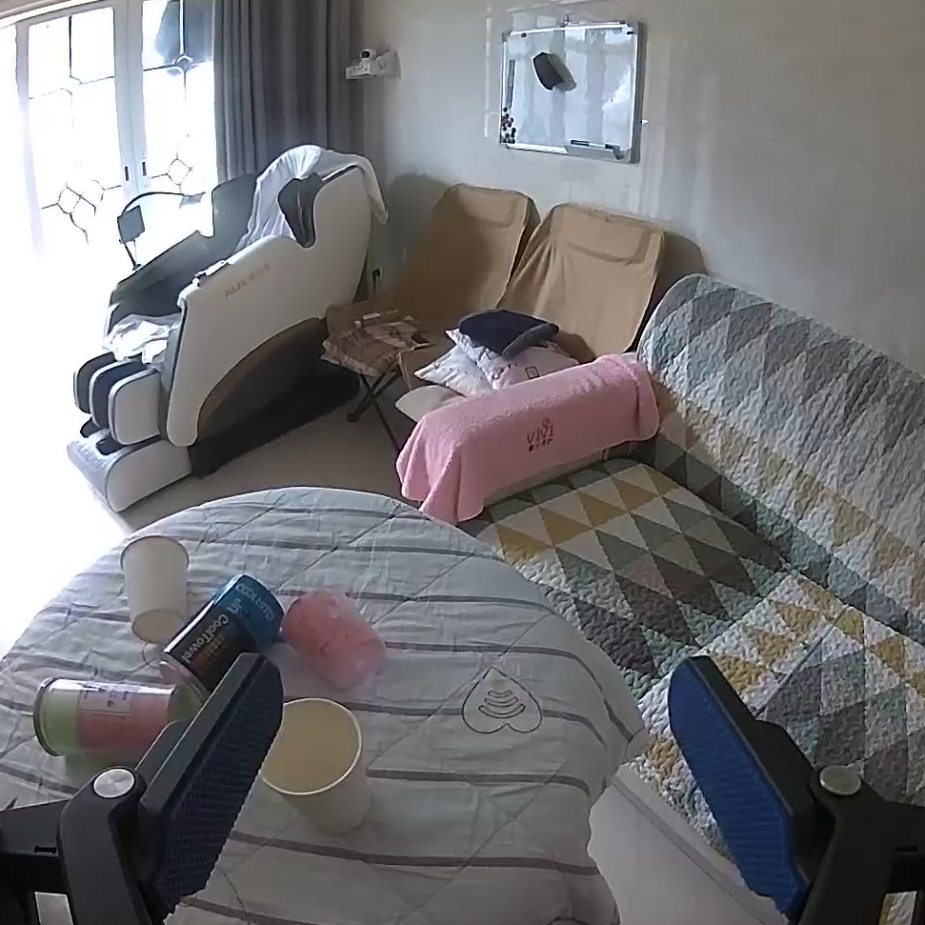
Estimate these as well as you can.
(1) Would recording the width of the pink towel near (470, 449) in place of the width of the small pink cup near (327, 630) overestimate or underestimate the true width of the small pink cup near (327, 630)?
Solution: Overestimate
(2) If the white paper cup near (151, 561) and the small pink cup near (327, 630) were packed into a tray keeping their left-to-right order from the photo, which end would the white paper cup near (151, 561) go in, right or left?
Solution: Left
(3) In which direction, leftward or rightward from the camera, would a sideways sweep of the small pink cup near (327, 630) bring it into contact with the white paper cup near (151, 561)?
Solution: Leftward
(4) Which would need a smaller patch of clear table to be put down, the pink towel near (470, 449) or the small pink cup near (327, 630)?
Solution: The small pink cup
